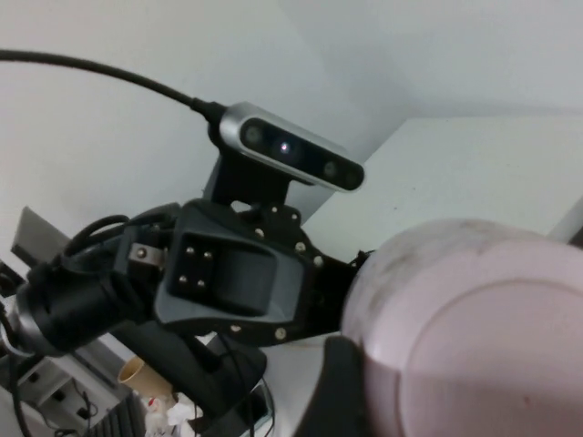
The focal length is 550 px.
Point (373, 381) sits 107 mm from the camera.
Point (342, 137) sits 1326 mm from the camera.
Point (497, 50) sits 877 mm from the camera.
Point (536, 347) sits 105 mm from the camera.
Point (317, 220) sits 1210 mm from the camera.
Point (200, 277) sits 228 mm from the camera.
